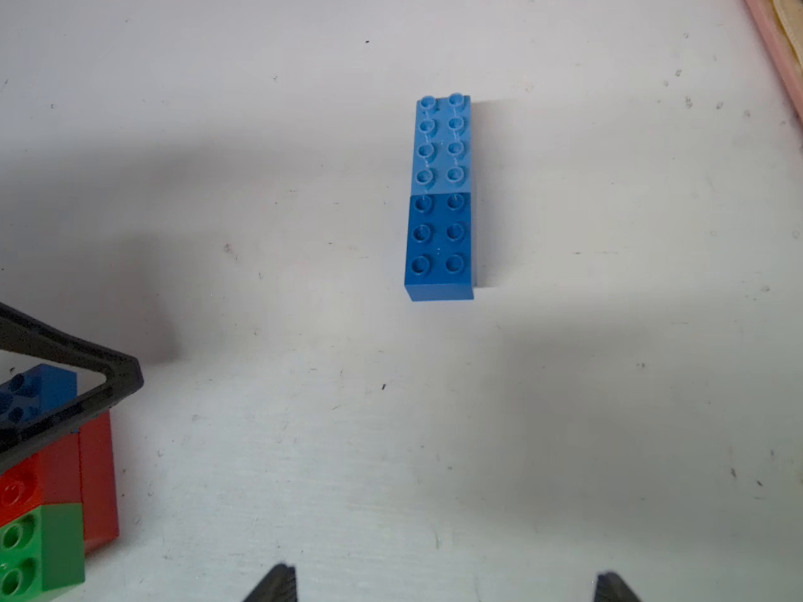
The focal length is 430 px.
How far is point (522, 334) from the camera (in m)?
0.206
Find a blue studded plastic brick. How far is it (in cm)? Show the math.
Pixel: (443, 114)
Edges: (414, 144), (470, 143)
Apparent size = √((470 − 414)² + (144 − 143)²) = 56 px
True size ≈ 2.8 cm
Depth = focal length × true size ÷ apparent size = 430 × 2.8 ÷ 56 = 21.5 cm
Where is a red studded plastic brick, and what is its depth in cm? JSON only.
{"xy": [44, 480], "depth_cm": 17.9}
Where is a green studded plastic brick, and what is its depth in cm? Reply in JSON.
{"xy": [23, 564], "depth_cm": 16.7}
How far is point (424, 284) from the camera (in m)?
0.191
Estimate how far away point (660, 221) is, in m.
0.213
